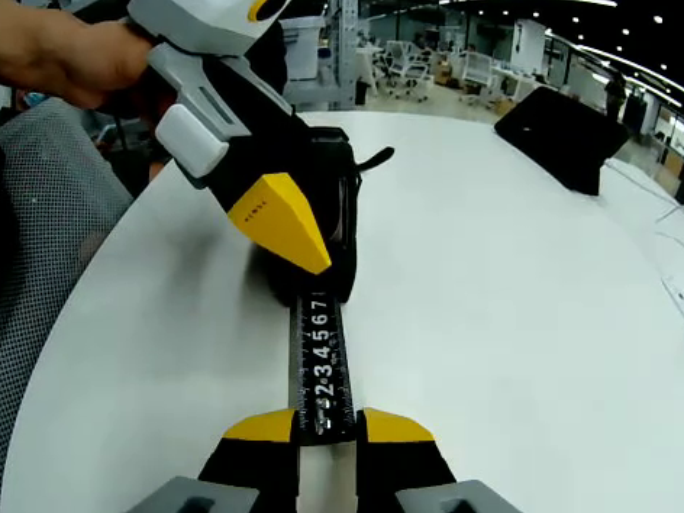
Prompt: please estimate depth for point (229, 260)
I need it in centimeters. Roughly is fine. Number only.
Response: 21

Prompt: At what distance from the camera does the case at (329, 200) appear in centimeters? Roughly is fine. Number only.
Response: 15

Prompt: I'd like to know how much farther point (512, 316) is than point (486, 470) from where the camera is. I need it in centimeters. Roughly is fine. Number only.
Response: 7

